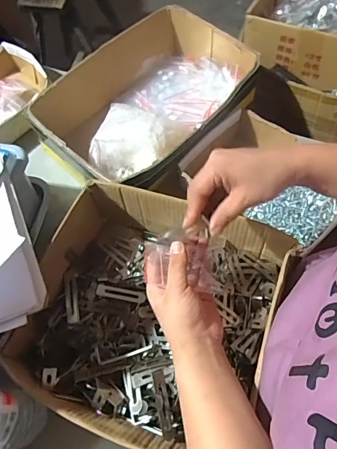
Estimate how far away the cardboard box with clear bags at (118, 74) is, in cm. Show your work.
Edge pixels: (69, 168), (215, 26)
Physical span: about 35.3 cm
Span in the image = sqrt((215 - 69)^2 + (168 - 26)^2) = 204 px
Focal length: about 390 px
Distance = focal length * physical span / span in the image = 390 * 35.3 / 204 = 67.5 cm
